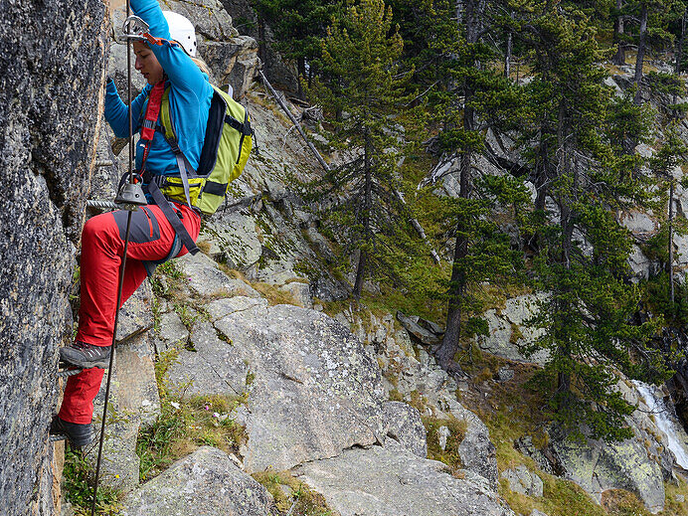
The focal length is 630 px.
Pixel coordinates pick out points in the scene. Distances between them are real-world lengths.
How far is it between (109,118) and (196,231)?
42.7 inches

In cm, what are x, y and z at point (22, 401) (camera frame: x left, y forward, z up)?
(175, 337, -78)

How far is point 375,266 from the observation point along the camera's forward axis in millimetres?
19744

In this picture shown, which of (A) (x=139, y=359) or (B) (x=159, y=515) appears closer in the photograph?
(B) (x=159, y=515)

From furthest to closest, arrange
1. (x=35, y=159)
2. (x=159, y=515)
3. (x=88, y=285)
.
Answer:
(x=159, y=515), (x=88, y=285), (x=35, y=159)

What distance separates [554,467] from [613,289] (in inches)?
227

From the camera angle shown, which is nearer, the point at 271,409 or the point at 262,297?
the point at 271,409

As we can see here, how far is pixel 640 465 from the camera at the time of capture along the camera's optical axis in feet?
65.6

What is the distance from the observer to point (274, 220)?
18427mm

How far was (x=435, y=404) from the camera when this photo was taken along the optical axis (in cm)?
1742

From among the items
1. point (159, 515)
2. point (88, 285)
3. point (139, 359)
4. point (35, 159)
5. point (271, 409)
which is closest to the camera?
point (35, 159)

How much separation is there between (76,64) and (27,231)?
96 centimetres

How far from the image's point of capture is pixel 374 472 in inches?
383

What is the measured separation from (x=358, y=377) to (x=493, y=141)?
2412 cm

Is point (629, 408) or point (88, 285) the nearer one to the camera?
point (88, 285)

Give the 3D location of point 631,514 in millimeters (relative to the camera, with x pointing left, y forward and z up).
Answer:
(-8552, 18637, -7638)

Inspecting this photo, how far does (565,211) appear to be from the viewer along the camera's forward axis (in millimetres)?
20633

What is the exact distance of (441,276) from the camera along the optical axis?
70.6ft

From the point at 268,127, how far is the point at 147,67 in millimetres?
17610

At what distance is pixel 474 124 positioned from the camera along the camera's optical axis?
65.0ft

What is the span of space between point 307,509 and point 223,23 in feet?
60.1

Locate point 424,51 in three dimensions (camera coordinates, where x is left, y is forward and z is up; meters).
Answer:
(-2.61, 20.84, 6.74)

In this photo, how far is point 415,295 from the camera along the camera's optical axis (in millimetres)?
19741
